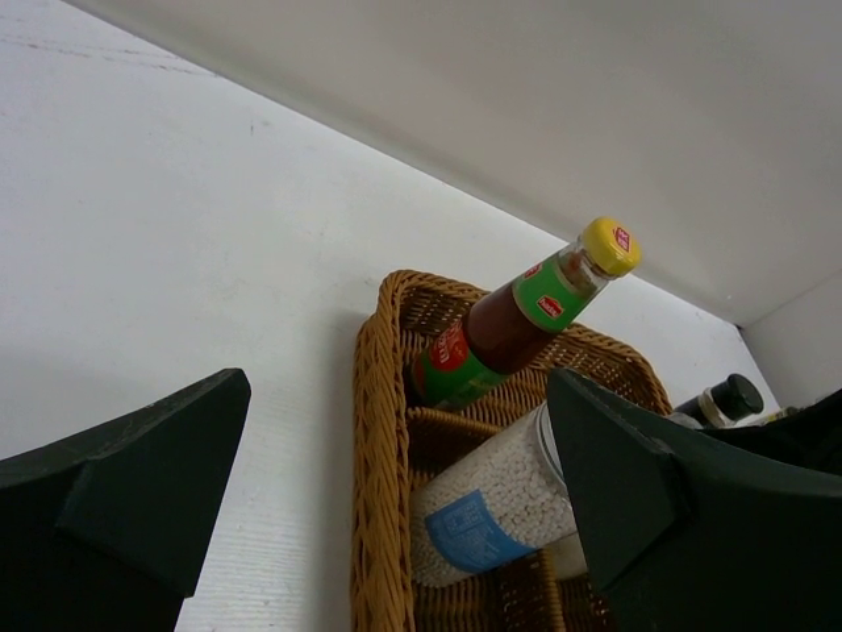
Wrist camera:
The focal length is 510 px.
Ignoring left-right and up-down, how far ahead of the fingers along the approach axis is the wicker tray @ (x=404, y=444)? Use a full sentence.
Ignoring sideways offset, the wicker tray is ahead of the fingertips along the approach axis by 0.052 m.
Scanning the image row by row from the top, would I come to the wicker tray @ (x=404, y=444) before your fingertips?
No.
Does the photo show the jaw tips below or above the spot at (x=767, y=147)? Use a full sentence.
In the photo, the jaw tips are below the spot at (x=767, y=147).
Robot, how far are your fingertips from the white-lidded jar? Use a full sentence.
Distance from the claw tips to the white-lidded jar is estimated at 0.125 m.
